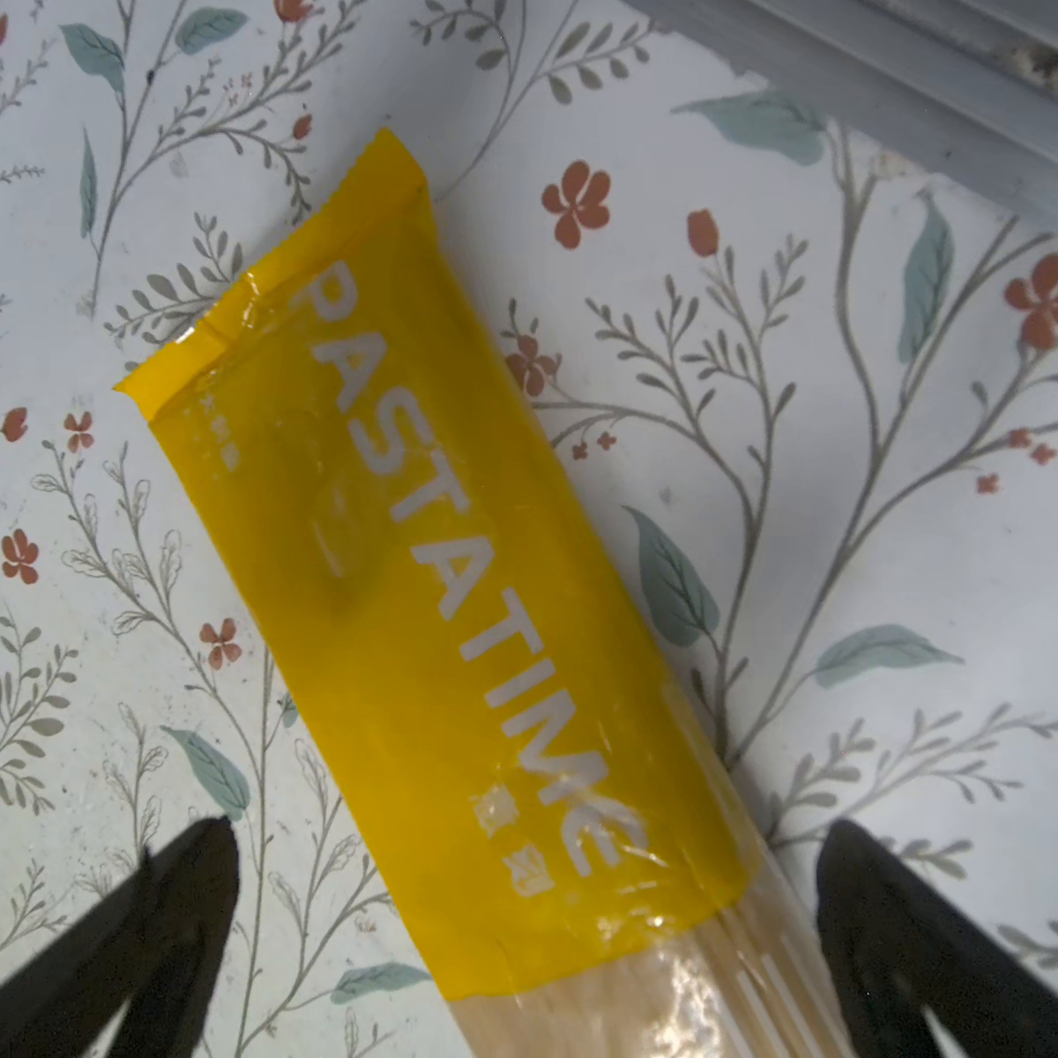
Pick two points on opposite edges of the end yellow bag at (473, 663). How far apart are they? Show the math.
True size ≈ 7.9 cm
Endpoints: (317, 745), (623, 586)
Size in the image = √((623 - 317)² + (745 - 586)²) = 345 px
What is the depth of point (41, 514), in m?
0.186
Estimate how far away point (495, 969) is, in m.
0.126
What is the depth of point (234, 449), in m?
0.134
